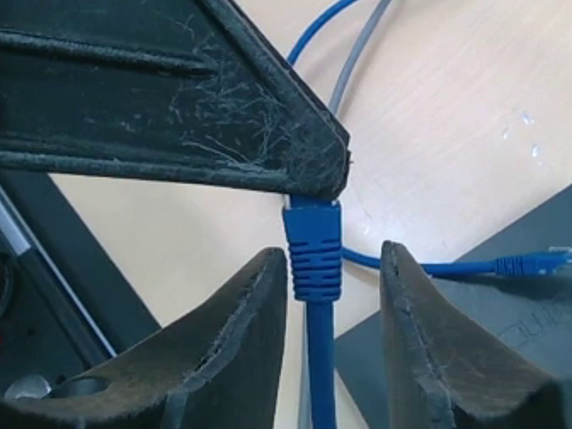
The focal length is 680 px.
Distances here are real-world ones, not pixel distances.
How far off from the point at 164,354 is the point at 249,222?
0.322m

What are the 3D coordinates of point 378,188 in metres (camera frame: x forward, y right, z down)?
(0.394, 0.055, -0.016)

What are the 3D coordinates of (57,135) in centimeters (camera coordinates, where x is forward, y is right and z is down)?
(13.8, -4.5, -1.6)

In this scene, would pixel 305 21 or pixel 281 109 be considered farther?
pixel 305 21

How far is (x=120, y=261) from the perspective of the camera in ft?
1.411

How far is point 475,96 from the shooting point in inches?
15.71

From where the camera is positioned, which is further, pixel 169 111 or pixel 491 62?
pixel 491 62

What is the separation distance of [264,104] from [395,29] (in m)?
0.327

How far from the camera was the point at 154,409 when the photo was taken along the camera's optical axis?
65 mm

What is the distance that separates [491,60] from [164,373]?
0.370 metres

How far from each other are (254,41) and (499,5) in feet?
1.106

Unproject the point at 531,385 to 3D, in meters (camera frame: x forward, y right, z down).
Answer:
(0.072, 0.027, 0.019)

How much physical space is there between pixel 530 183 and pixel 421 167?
0.063 meters

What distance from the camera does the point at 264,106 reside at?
0.454ft

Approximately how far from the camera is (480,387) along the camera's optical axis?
0.073 metres

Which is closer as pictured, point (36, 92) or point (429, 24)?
point (36, 92)

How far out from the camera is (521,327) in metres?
0.314

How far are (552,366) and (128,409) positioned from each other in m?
0.280

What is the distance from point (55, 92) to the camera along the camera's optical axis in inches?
5.35

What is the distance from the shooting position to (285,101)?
13.8 centimetres

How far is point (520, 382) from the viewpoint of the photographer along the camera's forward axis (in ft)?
0.241

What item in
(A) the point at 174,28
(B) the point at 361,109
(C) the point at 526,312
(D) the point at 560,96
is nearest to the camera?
(A) the point at 174,28

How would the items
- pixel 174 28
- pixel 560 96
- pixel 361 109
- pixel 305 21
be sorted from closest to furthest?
pixel 174 28 → pixel 560 96 → pixel 361 109 → pixel 305 21
